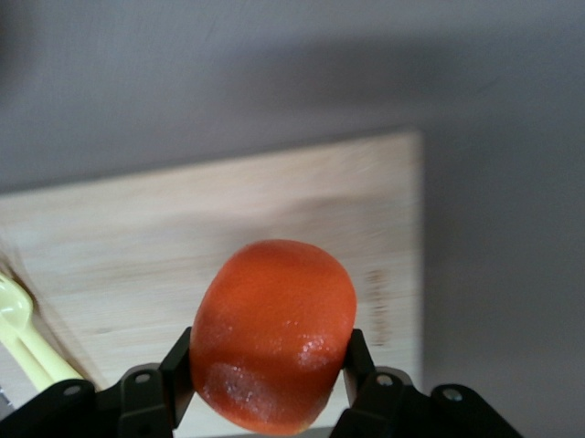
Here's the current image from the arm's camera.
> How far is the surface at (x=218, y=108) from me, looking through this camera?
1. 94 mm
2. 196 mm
2
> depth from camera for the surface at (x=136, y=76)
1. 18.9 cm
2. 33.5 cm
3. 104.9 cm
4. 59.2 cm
1
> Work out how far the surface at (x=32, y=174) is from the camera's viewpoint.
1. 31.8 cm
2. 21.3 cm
2
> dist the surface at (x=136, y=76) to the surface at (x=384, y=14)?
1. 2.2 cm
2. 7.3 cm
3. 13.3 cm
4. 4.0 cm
3
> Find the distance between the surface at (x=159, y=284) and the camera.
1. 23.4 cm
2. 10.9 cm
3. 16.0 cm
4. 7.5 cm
1
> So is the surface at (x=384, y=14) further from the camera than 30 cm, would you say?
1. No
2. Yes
1
